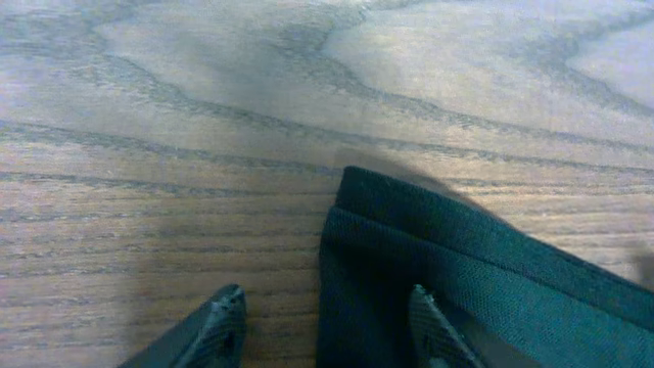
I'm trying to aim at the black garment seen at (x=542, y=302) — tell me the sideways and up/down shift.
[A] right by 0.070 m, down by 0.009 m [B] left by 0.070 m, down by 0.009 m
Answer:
A
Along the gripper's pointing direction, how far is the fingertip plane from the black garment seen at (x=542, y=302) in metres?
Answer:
0.008 m
